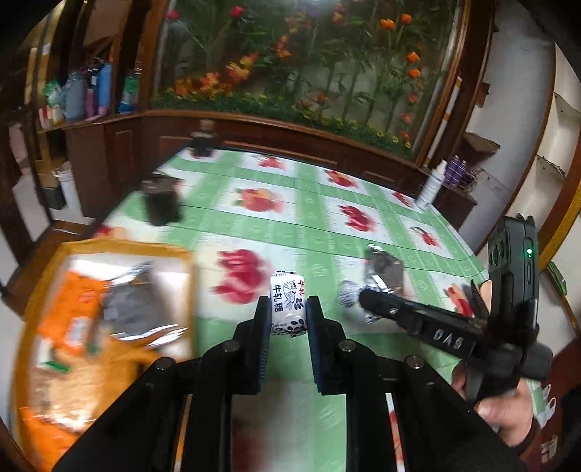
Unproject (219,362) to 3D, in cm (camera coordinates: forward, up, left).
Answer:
(6.6, -4.1, 2.4)

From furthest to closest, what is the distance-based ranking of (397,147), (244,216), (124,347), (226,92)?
1. (397,147)
2. (226,92)
3. (244,216)
4. (124,347)

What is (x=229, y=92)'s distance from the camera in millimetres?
1015

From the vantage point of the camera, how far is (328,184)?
0.550 m

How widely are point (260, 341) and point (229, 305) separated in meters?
0.168

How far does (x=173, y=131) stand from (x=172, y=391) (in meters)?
1.392

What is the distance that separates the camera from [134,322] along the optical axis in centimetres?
15.5

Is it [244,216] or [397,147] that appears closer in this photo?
[244,216]

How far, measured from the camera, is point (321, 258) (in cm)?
33.5

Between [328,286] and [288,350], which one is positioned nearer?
[288,350]

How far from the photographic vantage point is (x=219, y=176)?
457 millimetres

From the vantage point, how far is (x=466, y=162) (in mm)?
1193

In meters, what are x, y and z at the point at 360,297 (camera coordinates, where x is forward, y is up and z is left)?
(0.190, -0.048, -0.064)

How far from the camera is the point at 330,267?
32.5cm

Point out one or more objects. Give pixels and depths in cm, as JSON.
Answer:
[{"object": "white spray bottle", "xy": [430, 185], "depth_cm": 57.2}, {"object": "dark bottle", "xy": [203, 139], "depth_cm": 49.1}, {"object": "bench", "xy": [320, 232], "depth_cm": 38.4}, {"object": "small white nougat candy", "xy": [289, 306], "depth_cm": 12.2}, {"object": "orange tray", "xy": [119, 247], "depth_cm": 20.1}, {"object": "dark jar", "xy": [161, 203], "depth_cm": 28.4}]

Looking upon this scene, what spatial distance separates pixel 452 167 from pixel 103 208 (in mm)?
2462

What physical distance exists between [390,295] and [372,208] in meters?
0.387

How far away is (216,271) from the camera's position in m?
0.270
